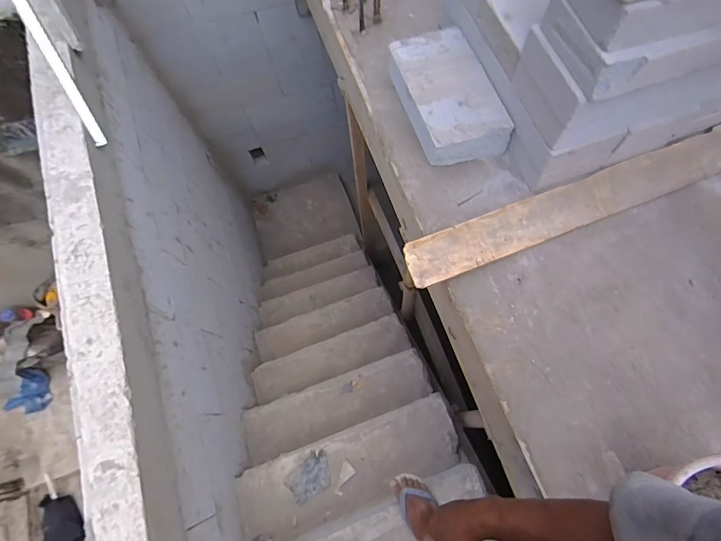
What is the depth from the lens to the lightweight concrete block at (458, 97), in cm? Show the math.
Edges: (420, 35), (478, 159)
Physical size across the view: about 35.3 cm
Apparent size = sqrt((478 - 420)^2 + (159 - 35)^2) = 137 px
Focal length: about 400 px
Distance = focal length * physical size / apparent size = 400 * 35.3 / 137 = 103.1 cm
